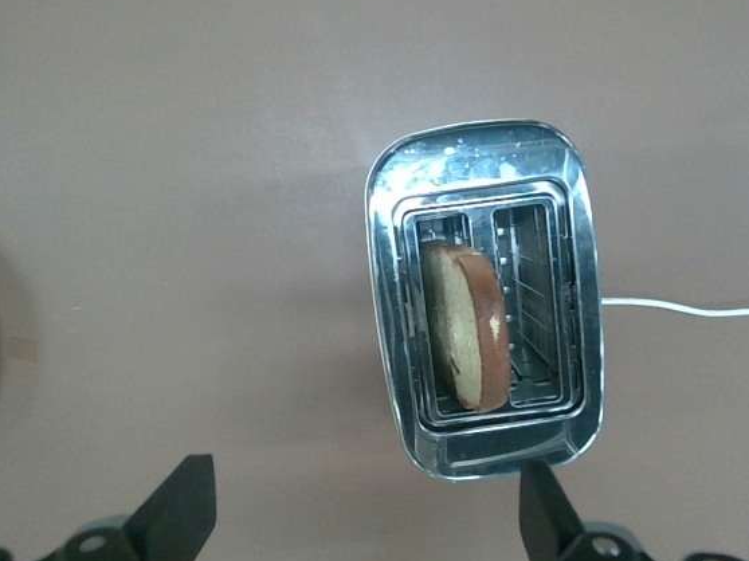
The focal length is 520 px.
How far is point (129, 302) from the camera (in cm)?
53.6
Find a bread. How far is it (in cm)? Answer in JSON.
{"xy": [465, 305], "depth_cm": 31.9}
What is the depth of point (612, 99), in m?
0.515
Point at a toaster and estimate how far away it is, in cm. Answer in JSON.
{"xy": [494, 185], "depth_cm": 34.4}
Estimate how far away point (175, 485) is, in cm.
12.9
